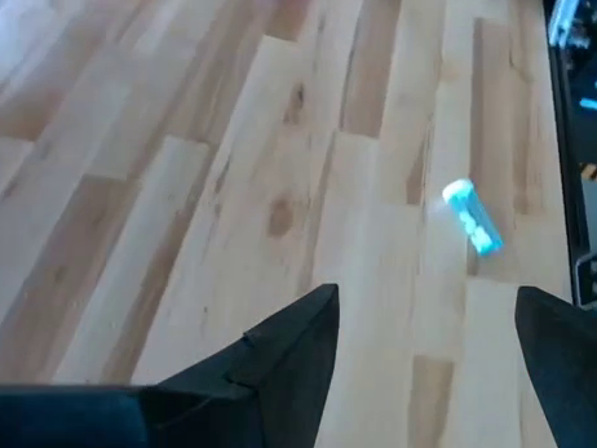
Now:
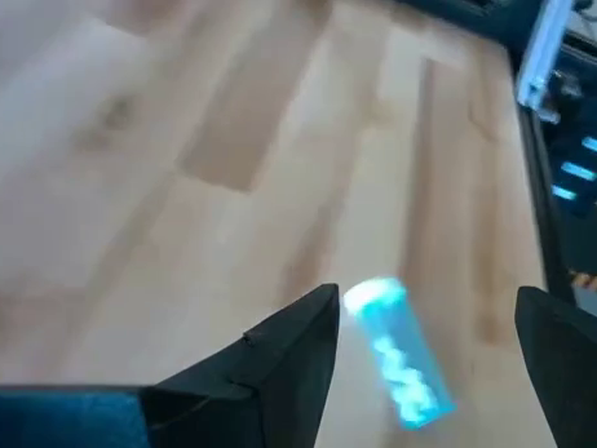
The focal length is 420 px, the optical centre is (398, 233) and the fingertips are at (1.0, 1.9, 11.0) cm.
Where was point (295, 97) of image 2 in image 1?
[391, 68]
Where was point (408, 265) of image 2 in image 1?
[474, 170]
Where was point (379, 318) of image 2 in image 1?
[461, 201]
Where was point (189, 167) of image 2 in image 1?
[343, 126]
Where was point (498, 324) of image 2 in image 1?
[529, 202]
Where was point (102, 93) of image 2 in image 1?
[288, 85]
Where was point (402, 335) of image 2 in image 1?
[473, 209]
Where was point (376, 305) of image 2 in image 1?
[459, 195]
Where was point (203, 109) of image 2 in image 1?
[340, 87]
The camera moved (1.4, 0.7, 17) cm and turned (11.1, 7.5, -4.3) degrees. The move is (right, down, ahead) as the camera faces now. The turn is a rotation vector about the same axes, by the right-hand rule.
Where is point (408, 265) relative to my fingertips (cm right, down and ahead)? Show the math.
In image 1: (474, 170)
Lens distortion: small, but the point shifts too little to triangulate reliably
Depth by eye ~ 23.2 cm
Right of the camera = (x - centre x) * depth / focal length = (408 - 398) * 23.2 / 420 = 0.6 cm
Down from the camera = (y - centre y) * depth / focal length = (265 - 233) * 23.2 / 420 = 1.8 cm
From the fingertips = (right, down, depth) - fingertips = (0.6, 1.8, 23.2) - (1.0, 1.9, 11.0) = (-0.4, -0.1, 12.2) cm
If I closed now, would that point be between the fingertips? no
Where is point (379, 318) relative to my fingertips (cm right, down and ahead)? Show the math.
In image 1: (461, 201)
Lens distortion: small
With the camera's turn undone = (461, 201) rotated by (-11.1, -7.5, 4.3) degrees = (405, 285)
Parallax in y = 285 - 318 = -33 px
Pixels from centre = 285 - 233 = 52 px
Depth = (focal length * move down - pixels from centre * move ahead) / parallax = (420 * 0.7 - 52 * 17) / (-33) = (294 - 884) / (-33) = -590 / (-33) = 17.9 cm
Right of the camera = (x - centre x) * depth / focal length = (379 - 398) * 17.9 / 420 = -0.8 cm
Down from the camera = (y - centre y) * depth / focal length = (318 - 233) * 17.9 / 420 = 3.6 cm
From the fingertips = (right, down, depth) - fingertips = (-0.8, 3.6, 17.9) - (1.0, 1.9, 11.0) = (-1.8, 1.7, 6.9) cm
If I closed now, would that point be between the fingertips? no
